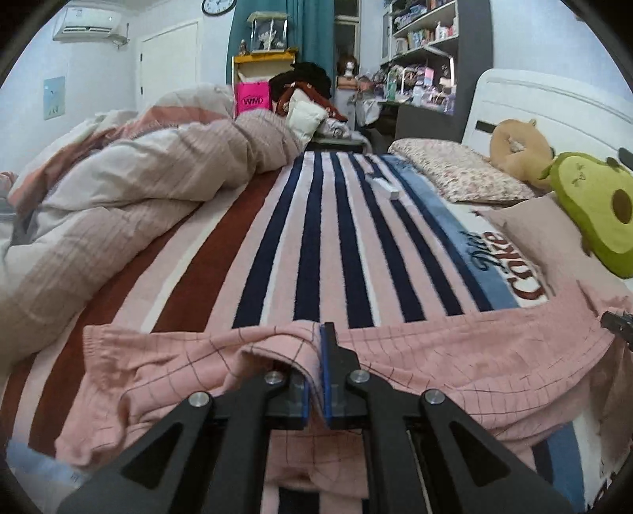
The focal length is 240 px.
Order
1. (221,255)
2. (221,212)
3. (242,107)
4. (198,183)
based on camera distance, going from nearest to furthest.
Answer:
(221,255) < (198,183) < (221,212) < (242,107)

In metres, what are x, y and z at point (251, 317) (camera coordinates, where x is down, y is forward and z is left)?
(0.063, 0.286, 0.077)

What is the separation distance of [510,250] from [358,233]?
1.171ft

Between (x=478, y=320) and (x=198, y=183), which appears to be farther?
(x=198, y=183)

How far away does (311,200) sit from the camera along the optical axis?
1.871 ft

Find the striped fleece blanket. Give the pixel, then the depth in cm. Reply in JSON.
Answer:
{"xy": [317, 244], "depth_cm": 41.8}

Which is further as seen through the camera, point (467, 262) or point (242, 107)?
point (242, 107)

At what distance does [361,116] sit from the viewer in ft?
4.86

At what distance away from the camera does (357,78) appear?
194.2cm

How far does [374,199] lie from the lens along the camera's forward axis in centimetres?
59.4

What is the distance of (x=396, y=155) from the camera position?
1.04 meters

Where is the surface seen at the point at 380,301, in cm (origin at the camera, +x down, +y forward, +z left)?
(4.8, 31.7, -8.8)

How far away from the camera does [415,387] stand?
18.7 centimetres

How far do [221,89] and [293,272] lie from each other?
1.969 feet

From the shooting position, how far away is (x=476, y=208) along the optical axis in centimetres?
57.0

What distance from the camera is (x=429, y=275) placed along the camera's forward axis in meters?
0.36

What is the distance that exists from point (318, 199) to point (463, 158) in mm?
708

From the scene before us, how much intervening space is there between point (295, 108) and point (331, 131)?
306mm
